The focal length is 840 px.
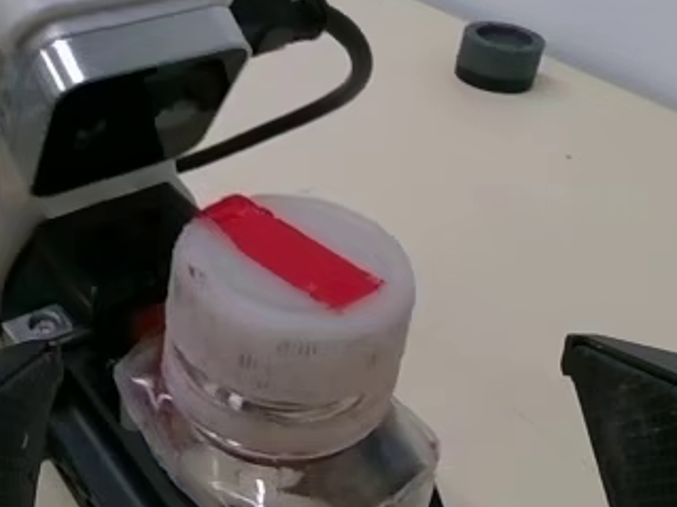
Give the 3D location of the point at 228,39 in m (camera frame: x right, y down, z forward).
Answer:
(-0.021, -0.040, 0.157)

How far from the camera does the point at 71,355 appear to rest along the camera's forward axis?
17.1cm

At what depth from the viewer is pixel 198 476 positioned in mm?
136

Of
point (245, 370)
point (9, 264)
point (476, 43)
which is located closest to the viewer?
point (245, 370)

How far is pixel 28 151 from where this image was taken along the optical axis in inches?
6.10

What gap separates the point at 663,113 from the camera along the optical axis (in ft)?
2.246

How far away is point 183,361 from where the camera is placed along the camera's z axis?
5.32 inches

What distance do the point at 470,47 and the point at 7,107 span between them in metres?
0.558

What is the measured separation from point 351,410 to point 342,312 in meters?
0.018

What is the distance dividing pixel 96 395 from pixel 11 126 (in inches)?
2.18

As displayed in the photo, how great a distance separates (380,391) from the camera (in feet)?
0.449

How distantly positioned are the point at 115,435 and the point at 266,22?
0.328ft

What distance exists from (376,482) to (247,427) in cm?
2.6

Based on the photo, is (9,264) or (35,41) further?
(9,264)

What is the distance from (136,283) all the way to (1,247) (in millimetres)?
34

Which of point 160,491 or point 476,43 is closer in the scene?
point 160,491

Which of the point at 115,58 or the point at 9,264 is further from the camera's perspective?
the point at 9,264

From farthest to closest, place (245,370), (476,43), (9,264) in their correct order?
(476,43)
(9,264)
(245,370)

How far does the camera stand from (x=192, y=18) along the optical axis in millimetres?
155

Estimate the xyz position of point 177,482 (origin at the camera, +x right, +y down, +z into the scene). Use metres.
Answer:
(-0.028, 0.040, 0.140)

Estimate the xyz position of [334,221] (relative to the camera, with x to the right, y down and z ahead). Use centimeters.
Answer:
(-0.1, -0.5, 14.7)

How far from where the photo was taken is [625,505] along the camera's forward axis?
9.5 centimetres

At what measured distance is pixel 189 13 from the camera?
0.155m
